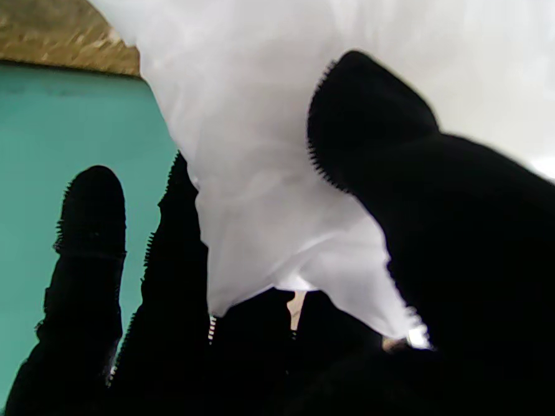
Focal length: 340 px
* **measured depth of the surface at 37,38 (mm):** 131
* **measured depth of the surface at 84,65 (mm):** 163
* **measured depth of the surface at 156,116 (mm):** 191
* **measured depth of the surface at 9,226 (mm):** 126
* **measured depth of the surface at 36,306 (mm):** 129
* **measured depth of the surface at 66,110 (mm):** 150
